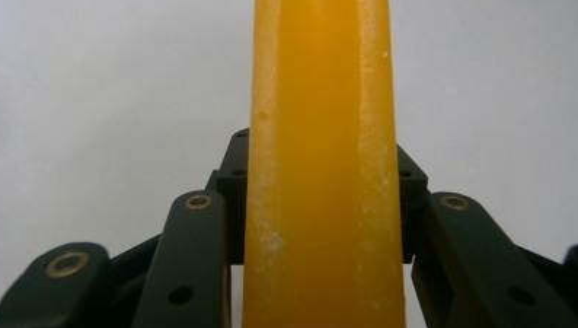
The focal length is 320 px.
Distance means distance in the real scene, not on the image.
The vector from the spot at pixel [220, 228] to the spot at pixel [261, 99] has a length of 3.2 cm.
In this image, the depth of the block located at [322, 166] is roughly 7.3 cm.
The estimated depth of the spot at pixel [220, 228] from the camera is 6.9 cm.
The range from the camera to the spot at pixel [179, 73] is 18.7 cm.
Taking depth into account, the spot at pixel [179, 73] and the block located at [322, 166] are 14.6 cm apart.
The range from the camera to the spot at pixel [261, 99] is 7.8 cm.
